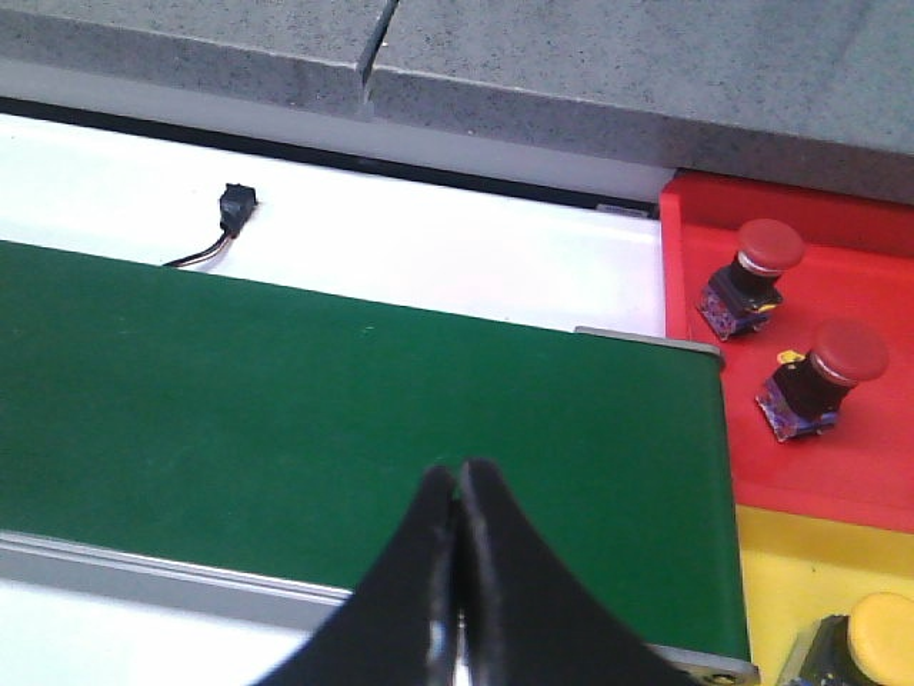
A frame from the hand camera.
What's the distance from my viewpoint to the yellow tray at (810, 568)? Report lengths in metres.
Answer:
0.37 metres
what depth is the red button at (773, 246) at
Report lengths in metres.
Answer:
0.40 metres
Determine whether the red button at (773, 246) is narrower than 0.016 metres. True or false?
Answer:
False
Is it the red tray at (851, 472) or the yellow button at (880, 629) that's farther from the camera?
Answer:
The red tray
